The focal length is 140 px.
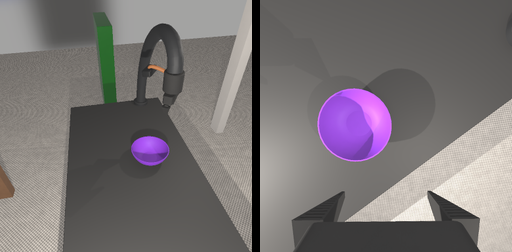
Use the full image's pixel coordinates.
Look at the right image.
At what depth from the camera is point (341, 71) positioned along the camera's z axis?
361 millimetres

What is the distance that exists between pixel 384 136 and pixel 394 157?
8.3cm

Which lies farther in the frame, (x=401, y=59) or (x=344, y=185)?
(x=344, y=185)

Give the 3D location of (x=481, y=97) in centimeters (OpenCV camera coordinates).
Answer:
(25.6, -7.7, 37.6)

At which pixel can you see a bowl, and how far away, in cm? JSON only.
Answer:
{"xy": [354, 124], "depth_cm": 37.6}

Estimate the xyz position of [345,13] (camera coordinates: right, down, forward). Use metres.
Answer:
(-0.100, -0.273, 0.343)

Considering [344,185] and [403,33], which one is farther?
[344,185]

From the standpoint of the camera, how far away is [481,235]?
1400 millimetres

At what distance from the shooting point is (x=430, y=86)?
370mm

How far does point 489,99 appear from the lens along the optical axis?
378mm

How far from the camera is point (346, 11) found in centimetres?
34.2

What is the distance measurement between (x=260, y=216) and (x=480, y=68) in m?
0.742

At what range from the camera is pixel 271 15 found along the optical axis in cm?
34.0

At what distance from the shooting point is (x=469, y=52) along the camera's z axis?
360mm

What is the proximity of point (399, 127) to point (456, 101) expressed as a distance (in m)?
0.167

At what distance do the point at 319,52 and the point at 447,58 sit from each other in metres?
0.326

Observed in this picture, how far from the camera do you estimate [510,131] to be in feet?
4.130
